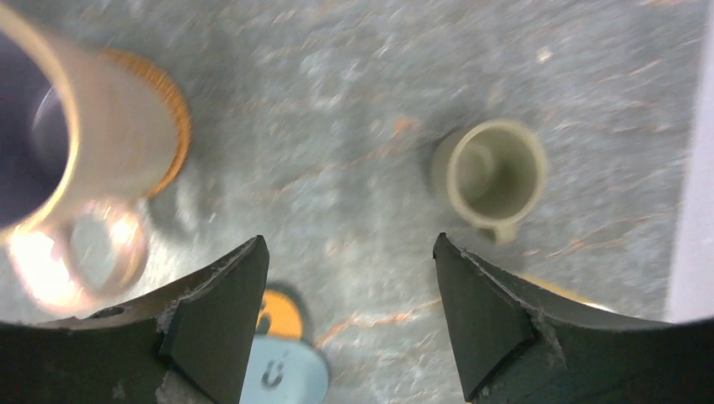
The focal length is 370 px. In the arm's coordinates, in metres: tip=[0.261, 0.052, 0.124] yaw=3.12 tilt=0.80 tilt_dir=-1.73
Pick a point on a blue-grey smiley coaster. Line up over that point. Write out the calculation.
Blue-grey smiley coaster: pixel (289, 372)
Where the gripper would land: (329, 209)
Gap right in the image ≈ -0.030 m
Gap up in the image ≈ -0.126 m
Image right, in the arm's axes = (cos(yaw), sin(yaw)) = (cos(3.12), sin(3.12)) = (-1.000, 0.022)
Image up, in the arm's axes = (-sin(yaw), cos(yaw)) = (-0.022, -1.000)
Move = gap right × image right + gap up × image up = -0.030 × (-1.000, 0.022) + (-0.126) × (-0.022, -1.000) = (0.033, 0.125) m
Target = tip + move = (0.261, 0.052) + (0.033, 0.125) = (0.294, 0.177) m
Length of the move = √(0.033² + 0.125²) = 0.129 m
Lined up before the move (within 0.02 m)? 0.129 ≥ 0.02, so no
